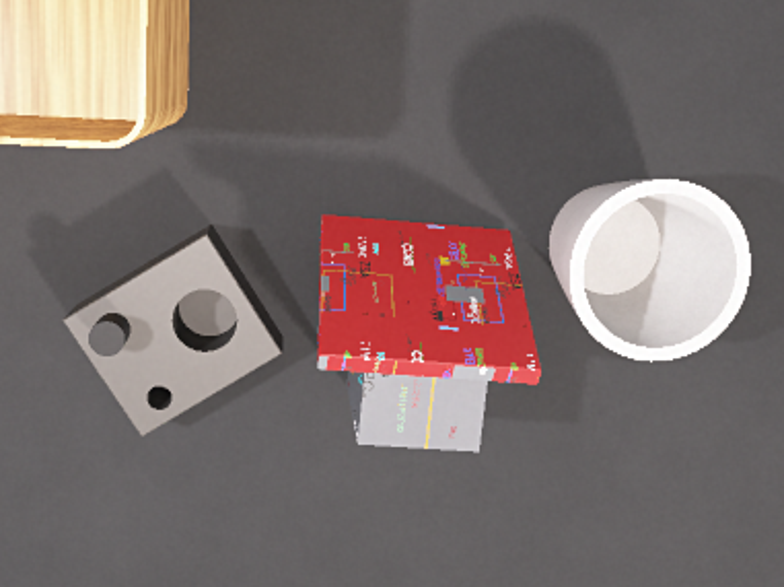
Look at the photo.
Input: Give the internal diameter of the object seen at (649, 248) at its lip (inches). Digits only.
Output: 2
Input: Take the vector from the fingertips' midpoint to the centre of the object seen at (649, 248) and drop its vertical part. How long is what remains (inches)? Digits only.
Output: 5
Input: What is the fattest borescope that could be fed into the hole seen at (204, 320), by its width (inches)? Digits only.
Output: 1
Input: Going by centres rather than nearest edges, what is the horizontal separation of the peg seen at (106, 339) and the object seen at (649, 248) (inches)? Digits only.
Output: 8
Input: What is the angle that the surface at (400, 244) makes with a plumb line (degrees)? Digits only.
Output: 30
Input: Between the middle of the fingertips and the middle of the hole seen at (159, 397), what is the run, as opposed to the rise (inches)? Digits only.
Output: 4
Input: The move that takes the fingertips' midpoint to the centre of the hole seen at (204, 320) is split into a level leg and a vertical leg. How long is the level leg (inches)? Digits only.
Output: 3
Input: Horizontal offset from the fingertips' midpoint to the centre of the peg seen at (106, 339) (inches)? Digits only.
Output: 4
